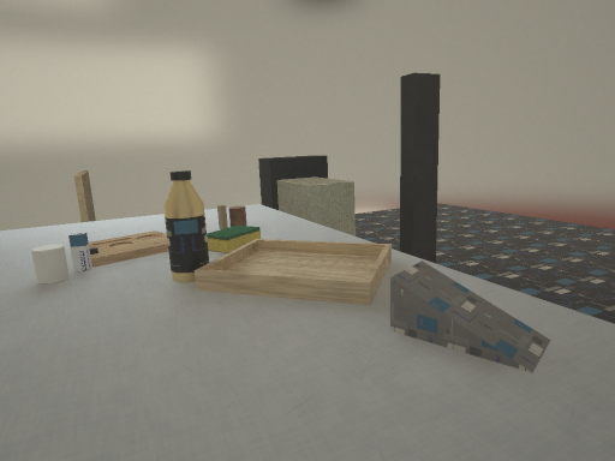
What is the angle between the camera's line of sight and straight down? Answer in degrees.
78°
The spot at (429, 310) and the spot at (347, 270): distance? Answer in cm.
22.3 centimetres
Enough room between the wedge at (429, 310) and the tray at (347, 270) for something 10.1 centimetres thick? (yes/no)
no
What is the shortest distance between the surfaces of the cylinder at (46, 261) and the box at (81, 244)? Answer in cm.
1.9 centimetres
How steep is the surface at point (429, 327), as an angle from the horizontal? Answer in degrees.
90°
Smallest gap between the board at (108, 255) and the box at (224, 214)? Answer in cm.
14.0 centimetres
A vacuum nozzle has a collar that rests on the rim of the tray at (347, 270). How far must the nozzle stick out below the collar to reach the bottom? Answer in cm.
2.0 centimetres
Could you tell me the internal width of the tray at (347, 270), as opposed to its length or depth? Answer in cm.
18.1 centimetres
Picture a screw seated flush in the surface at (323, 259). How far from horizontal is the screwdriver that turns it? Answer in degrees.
89°
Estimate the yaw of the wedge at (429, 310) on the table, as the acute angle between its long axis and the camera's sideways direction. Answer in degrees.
41°
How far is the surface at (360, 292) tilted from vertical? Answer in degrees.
0°
